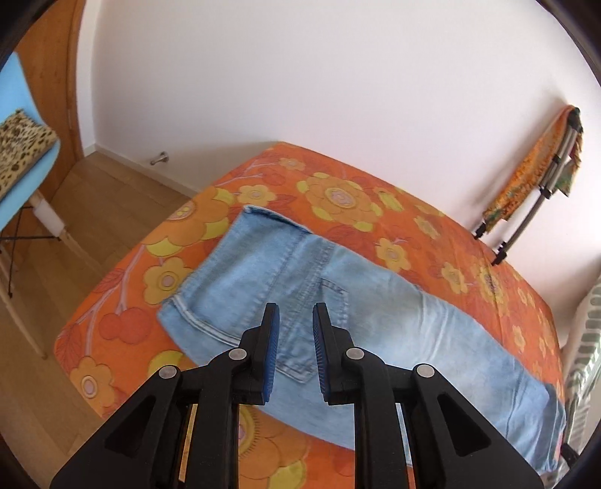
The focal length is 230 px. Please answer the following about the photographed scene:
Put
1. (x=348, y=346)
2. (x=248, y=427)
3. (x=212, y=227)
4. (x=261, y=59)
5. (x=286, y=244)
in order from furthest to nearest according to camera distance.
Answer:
1. (x=261, y=59)
2. (x=212, y=227)
3. (x=286, y=244)
4. (x=248, y=427)
5. (x=348, y=346)

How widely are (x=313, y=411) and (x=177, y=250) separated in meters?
0.24

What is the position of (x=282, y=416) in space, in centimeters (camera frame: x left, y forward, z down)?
(1.1, 14.9, 13.2)

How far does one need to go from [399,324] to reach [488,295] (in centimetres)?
31.6

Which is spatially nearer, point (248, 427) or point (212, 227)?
point (248, 427)

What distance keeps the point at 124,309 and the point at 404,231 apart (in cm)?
45.4

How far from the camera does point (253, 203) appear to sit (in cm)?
35.5

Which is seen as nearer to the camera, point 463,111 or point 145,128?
point 463,111

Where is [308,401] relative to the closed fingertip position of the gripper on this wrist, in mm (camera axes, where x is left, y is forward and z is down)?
(-10, 34, 92)

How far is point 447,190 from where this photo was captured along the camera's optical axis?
1.557 ft

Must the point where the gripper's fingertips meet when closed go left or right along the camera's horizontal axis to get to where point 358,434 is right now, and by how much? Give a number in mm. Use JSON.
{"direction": "right", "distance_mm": 18}

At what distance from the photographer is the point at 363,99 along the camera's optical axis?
1.393ft

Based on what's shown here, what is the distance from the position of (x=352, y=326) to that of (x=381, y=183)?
41.8cm

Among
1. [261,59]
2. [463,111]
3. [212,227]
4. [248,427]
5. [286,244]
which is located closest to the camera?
[248,427]

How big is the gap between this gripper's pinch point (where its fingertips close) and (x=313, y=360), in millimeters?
88

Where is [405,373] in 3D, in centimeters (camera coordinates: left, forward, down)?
(-3.9, 6.7, 4.4)

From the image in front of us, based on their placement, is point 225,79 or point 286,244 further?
point 225,79

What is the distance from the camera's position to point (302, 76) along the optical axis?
435 mm

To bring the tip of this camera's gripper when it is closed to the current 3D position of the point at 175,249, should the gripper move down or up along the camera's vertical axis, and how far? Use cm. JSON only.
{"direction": "up", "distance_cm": 3.5}

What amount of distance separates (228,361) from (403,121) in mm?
548

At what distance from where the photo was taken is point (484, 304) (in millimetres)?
328

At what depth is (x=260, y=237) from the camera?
25.9 centimetres

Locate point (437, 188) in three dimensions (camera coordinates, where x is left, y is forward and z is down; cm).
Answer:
(-35.3, 48.6, -15.3)

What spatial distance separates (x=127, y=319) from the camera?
0.19 meters

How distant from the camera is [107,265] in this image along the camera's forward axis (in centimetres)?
55.7

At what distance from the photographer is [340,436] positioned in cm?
14.8

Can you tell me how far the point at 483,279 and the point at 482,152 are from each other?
29.3cm
